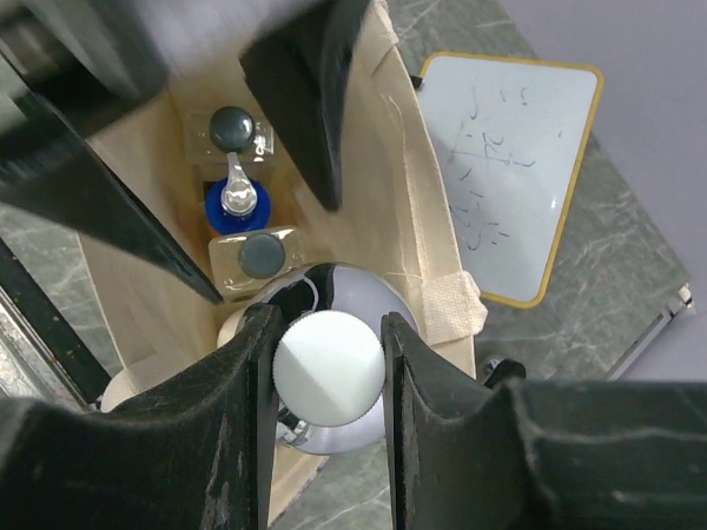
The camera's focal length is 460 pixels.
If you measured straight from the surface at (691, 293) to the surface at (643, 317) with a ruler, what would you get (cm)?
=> 11.0 cm
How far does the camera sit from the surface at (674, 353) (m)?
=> 0.659 m
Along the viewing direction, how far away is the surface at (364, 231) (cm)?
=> 34.2 cm
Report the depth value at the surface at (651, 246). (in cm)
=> 68.6 cm
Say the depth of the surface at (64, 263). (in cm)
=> 47.2 cm
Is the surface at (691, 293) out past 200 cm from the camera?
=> no
